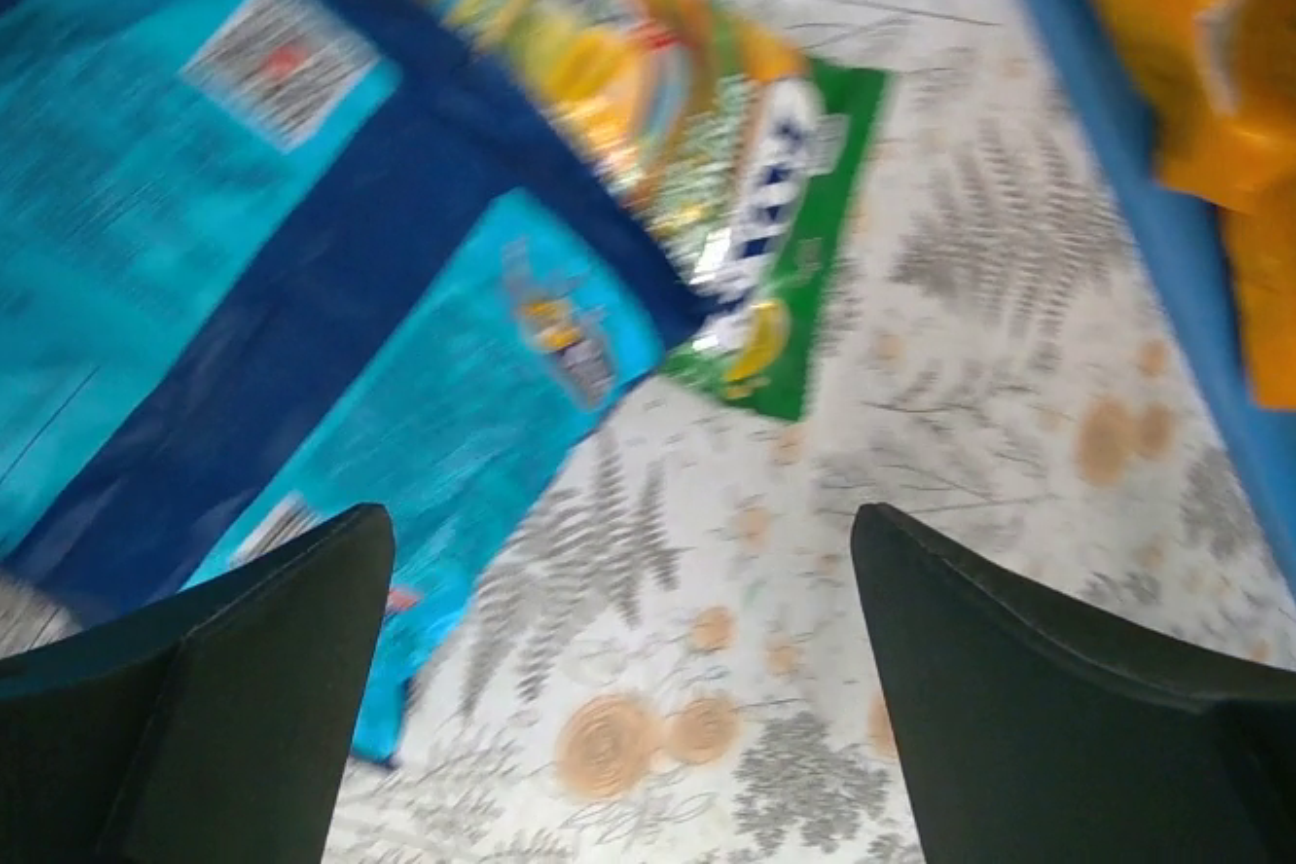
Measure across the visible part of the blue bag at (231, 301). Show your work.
Physical size ~ 17.1 cm
Edge pixels: (31, 580), (433, 21)
Size in the image = sqrt((433 - 31)**2 + (580 - 21)**2) = 689 px
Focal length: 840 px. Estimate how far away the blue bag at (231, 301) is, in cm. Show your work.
Distance = focal length * physical size / size in the image = 840 * 17.1 / 689 = 20.8 cm
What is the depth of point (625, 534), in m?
0.298
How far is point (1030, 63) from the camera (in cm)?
37.2
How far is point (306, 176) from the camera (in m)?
0.199
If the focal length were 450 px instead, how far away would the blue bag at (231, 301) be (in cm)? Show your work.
Distance = focal length * physical size / size in the image = 450 * 17.1 / 689 = 11.2 cm
